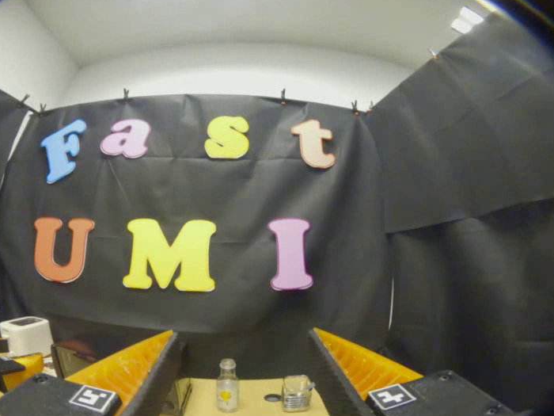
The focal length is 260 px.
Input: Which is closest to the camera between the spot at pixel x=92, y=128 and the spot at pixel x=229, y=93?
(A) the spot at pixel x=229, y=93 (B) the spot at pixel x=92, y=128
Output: B
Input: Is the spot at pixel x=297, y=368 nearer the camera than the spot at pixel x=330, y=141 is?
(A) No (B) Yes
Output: B
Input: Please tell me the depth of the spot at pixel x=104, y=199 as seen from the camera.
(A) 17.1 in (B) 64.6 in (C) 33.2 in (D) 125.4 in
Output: C
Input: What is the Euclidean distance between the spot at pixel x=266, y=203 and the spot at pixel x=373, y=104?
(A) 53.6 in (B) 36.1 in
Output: B
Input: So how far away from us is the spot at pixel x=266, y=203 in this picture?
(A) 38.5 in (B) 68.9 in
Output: A
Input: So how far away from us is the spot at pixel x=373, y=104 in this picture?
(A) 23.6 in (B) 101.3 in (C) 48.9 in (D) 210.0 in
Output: C
